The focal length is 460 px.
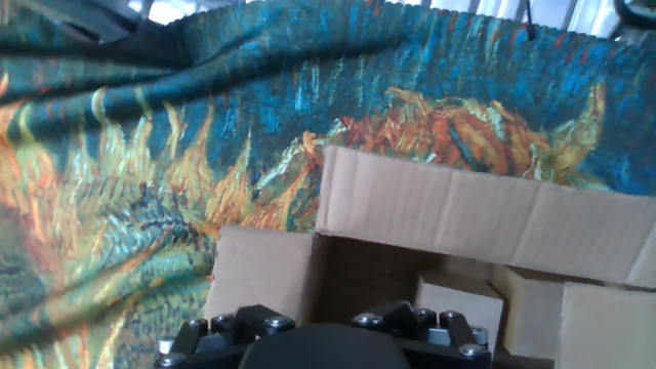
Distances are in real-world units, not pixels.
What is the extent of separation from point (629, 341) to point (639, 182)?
0.179 metres

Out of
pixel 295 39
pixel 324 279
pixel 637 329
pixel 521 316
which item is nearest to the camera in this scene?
pixel 637 329

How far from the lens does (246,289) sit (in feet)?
0.886

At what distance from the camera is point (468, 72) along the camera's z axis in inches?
15.77

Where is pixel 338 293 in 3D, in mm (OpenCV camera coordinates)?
(6, 100, 409)

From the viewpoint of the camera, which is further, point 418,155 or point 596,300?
point 418,155

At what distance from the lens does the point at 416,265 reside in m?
0.405

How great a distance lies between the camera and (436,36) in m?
0.394

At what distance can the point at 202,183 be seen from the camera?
421 mm

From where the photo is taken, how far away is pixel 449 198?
25.1 cm

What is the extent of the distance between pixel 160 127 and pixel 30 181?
13.6cm

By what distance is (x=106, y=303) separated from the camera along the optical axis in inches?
16.24

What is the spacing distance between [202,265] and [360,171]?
21.5 centimetres

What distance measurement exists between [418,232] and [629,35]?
0.901 feet

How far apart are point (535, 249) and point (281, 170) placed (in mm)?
227

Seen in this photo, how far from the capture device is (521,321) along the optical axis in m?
0.339

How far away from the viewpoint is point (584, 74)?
393mm

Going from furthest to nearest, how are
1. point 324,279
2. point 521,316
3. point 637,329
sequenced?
point 324,279
point 521,316
point 637,329

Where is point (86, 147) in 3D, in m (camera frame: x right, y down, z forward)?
(-0.226, -0.031, 0.430)

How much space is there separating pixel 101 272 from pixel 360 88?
286mm

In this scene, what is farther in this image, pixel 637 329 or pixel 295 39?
pixel 295 39

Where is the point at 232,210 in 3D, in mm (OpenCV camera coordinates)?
(-89, 27, 415)
